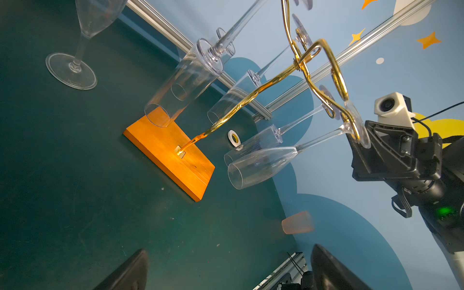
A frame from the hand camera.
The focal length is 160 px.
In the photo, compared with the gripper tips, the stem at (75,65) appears higher.
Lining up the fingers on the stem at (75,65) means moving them 269 millimetres to the left and 102 millimetres up.
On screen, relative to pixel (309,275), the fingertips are higher.
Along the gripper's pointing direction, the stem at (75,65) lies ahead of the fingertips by 274 millimetres.
